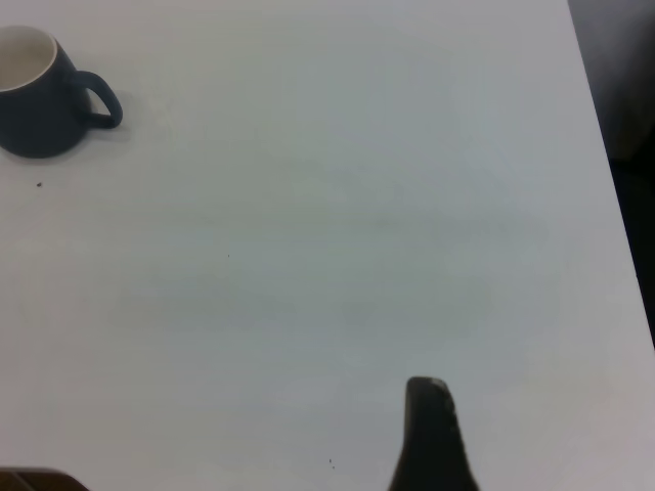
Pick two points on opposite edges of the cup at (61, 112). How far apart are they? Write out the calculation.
Real size ≈ 9.5 cm
Endpoints: (61, 46), (61, 152)
Apparent size = 152 − 46 = 106 px
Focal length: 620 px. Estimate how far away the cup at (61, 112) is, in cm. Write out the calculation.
Depth = focal length × real size ÷ apparent size = 620 × 9.5 ÷ 106 = 55.6 cm
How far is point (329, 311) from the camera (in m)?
0.497
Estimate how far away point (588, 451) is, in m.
0.448
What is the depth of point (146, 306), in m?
0.498
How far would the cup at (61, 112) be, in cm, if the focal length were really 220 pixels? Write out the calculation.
Depth = focal length × real size ÷ apparent size = 220 × 9.5 ÷ 106 = 19.7 cm
